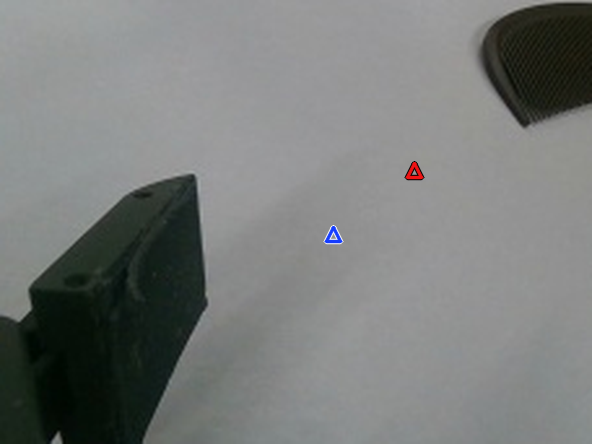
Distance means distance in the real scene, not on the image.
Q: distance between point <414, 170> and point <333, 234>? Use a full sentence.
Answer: Measured point to point, point <414, 170> and point <333, 234> are 4.2cm apart.
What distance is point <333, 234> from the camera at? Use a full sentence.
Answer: The camera sees point <333, 234> at a depth of 17.1cm.
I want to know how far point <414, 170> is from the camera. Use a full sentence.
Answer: The picture puts point <414, 170> at a depth of 19.1cm.
